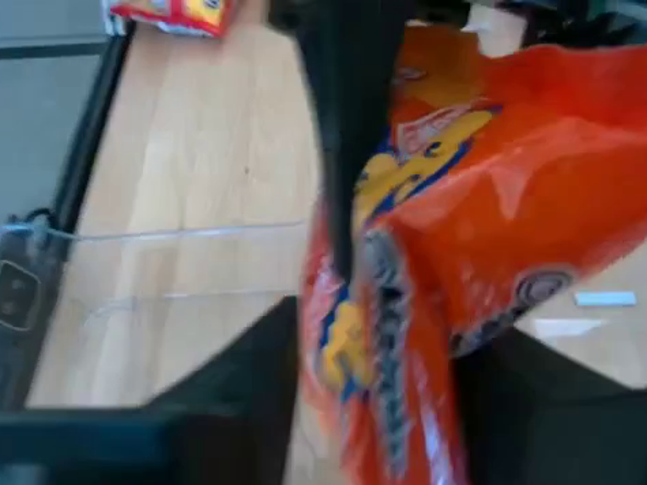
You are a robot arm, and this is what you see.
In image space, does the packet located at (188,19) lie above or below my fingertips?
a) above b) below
a
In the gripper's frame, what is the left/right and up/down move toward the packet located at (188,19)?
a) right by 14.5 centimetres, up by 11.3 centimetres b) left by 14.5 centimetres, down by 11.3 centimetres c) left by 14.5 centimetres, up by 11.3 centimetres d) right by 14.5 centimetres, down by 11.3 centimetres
c
